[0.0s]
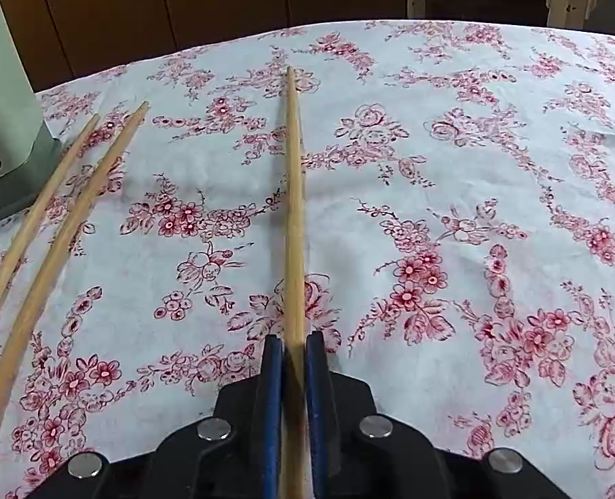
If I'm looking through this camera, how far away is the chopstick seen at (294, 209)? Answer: About 6.7in.
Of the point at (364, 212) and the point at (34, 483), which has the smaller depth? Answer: The point at (34, 483) sits closer.
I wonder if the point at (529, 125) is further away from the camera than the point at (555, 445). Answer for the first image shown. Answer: yes
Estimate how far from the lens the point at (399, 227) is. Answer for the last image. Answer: I'd say 6.5in.
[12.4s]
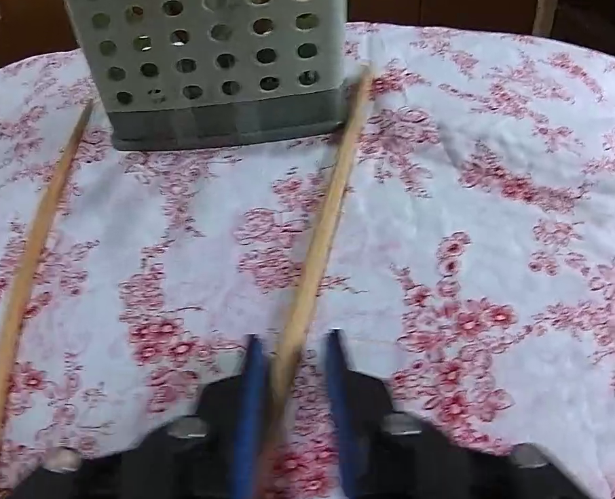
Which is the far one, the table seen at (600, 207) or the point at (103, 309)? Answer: The table seen at (600, 207) is further away.
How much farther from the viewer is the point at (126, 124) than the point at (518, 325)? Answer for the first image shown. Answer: It's 3.6in farther away.
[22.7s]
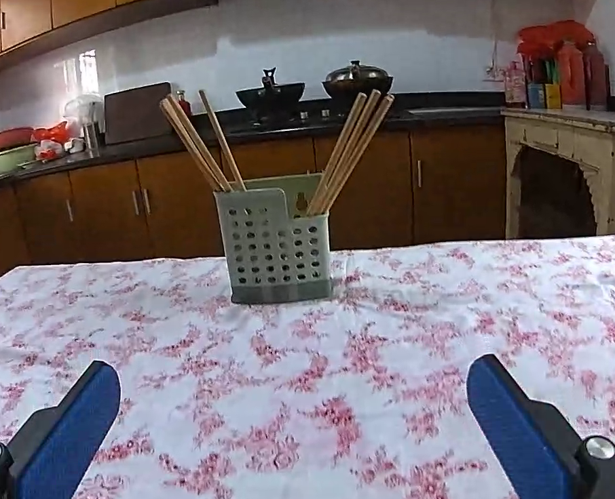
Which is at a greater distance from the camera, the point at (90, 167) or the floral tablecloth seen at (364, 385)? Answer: The point at (90, 167) is farther.
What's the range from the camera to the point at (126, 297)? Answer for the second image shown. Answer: 5.8in or so.
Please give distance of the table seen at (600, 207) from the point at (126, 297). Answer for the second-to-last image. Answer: Straight line: 8.5in.
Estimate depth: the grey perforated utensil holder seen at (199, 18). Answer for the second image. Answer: Depth: 5.9in.
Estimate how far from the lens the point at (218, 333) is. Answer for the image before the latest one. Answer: Estimated at 5.4in.
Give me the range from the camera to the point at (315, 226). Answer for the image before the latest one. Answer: About 6.5in from the camera.
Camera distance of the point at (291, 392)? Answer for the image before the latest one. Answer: Maybe 4.9in.
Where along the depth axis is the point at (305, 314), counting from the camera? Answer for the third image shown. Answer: I'd estimate 18.9in.
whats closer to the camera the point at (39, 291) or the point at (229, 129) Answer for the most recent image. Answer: Pretty sure it's the point at (39, 291).
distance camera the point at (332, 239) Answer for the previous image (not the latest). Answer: Its depth is about 6.3in.
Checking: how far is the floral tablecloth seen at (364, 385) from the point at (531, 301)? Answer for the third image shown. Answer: Just about 9.8in.
